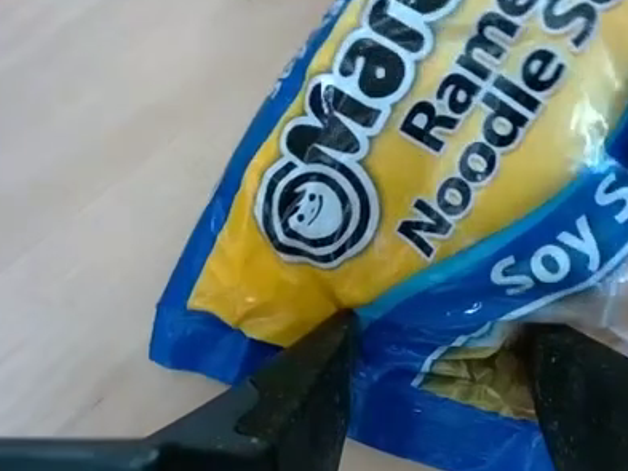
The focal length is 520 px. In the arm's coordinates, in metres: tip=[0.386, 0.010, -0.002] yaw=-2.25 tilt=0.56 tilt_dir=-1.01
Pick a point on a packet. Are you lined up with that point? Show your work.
Packet: at (433, 200)
Spot straight below the gripper: (437, 334)
Offset right in the image ≈ -0.008 m
Offset up in the image ≈ 0.022 m
Image right, in the arm's axes = (cos(yaw), sin(yaw)) = (cos(-2.25), sin(-2.25)) = (-0.628, -0.778)
Image up, in the arm's axes = (-sin(yaw), cos(yaw)) = (0.778, -0.628)
Move = offset right × image right + offset up × image up = -0.008 × (-0.628, -0.778) + 0.022 × (0.778, -0.628) = (0.022, -0.008) m
Goal = tip + move = (0.386, 0.010) + (0.022, -0.008) = (0.408, 0.002) m
Length of the move = √(0.022² + (-0.008)²) = 0.023 m
Lined up (within 0.02 m)? 0.023 ≥ 0.02, so no
